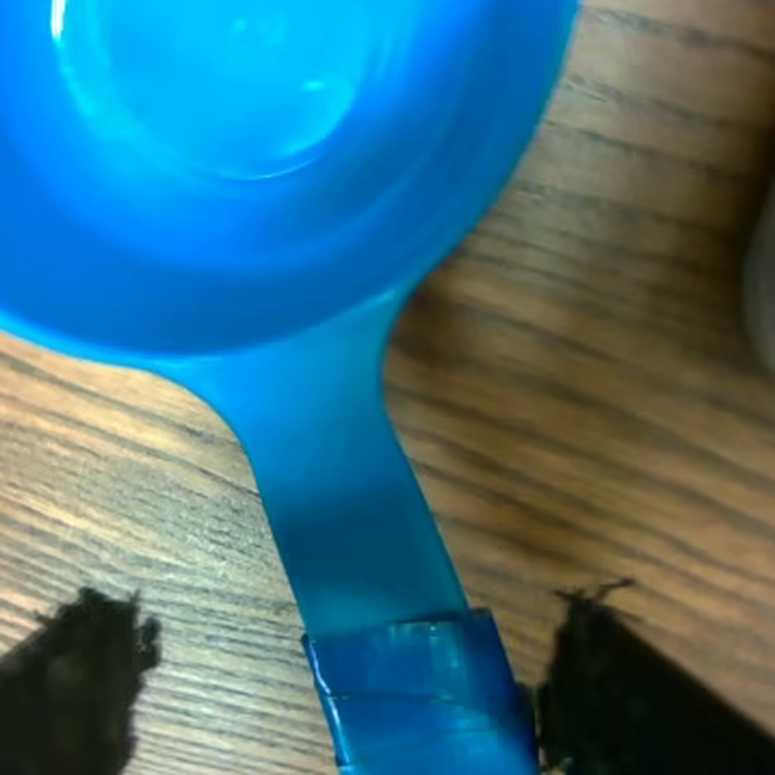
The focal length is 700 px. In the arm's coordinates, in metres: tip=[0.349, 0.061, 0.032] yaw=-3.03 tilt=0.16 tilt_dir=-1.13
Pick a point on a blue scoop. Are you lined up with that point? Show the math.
Blue scoop: pixel (178, 176)
Going straight down, the gripper lands at: (352, 640)
Error right in the picture ≈ -0.028 m
Error up in the picture ≈ 0.061 m
Picture right, in the arm's axes = (cos(yaw), sin(yaw)) = (cos(-3.03), sin(-3.03)) = (-0.994, -0.111)
Picture up, in the arm's axes = (-sin(yaw), cos(yaw)) = (0.111, -0.994)
Move = error right · picture right + error up · picture up = -0.028 · (-0.994, -0.111) + 0.061 · (0.111, -0.994) = (0.035, -0.058) m
Target = tip + move = (0.349, 0.061) + (0.035, -0.058) = (0.384, 0.003) m
Distance to move = √(0.035² + (-0.058)²) = 0.068 m
Lined up (within 0.02 m)? 0.068 ≥ 0.02, so no
